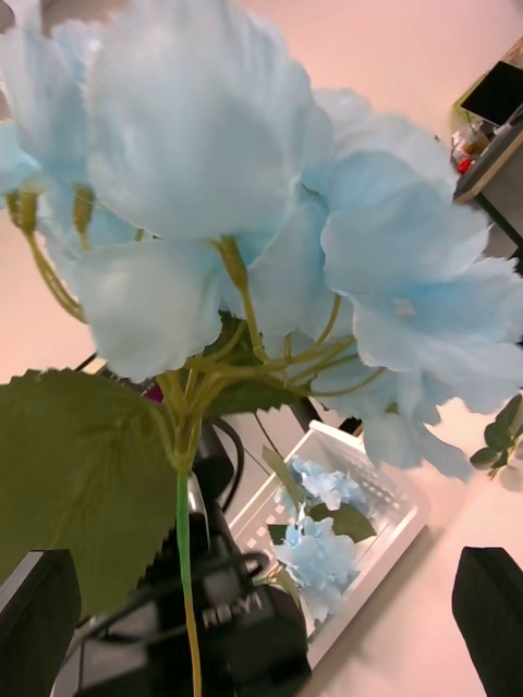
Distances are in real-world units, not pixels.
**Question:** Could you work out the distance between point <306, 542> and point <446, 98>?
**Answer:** 263.0 centimetres

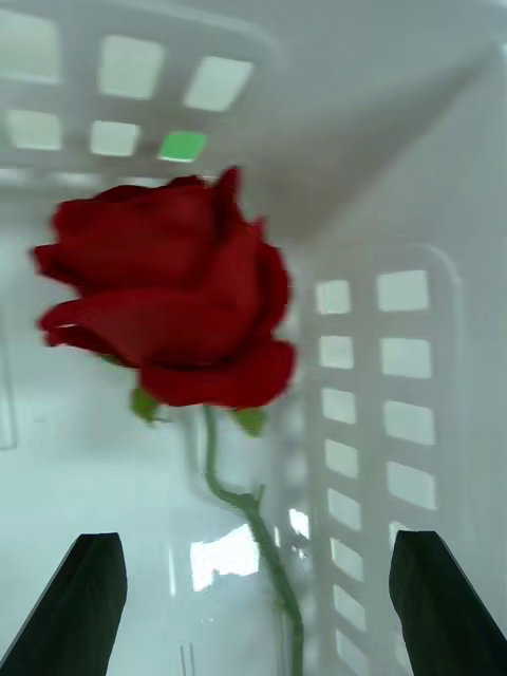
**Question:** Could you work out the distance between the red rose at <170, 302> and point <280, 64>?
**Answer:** 7.0 centimetres

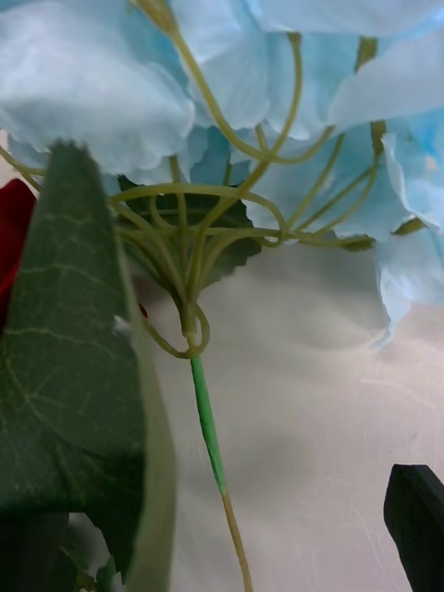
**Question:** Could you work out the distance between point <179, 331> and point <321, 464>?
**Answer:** 7.5 centimetres

